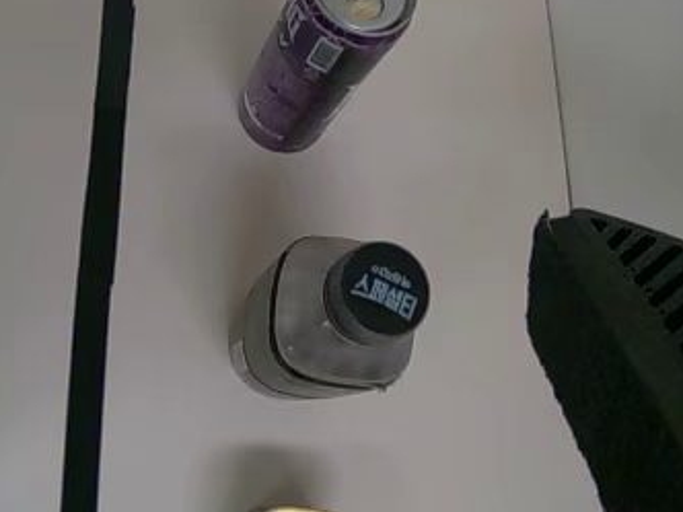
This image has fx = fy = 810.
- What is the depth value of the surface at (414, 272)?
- Its depth is about 32.8 centimetres.
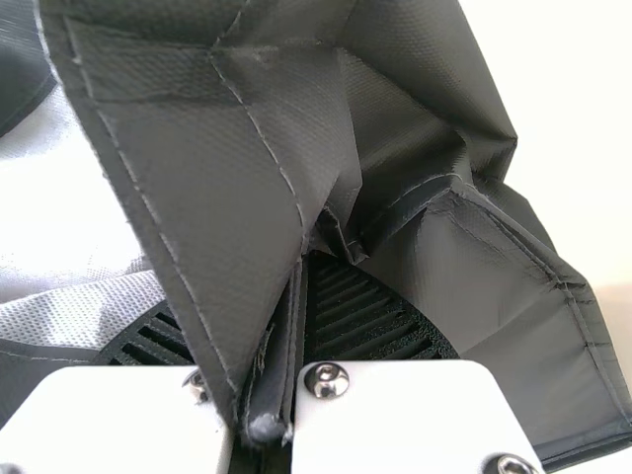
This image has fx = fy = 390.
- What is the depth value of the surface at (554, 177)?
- Its depth is about 35.9 centimetres.
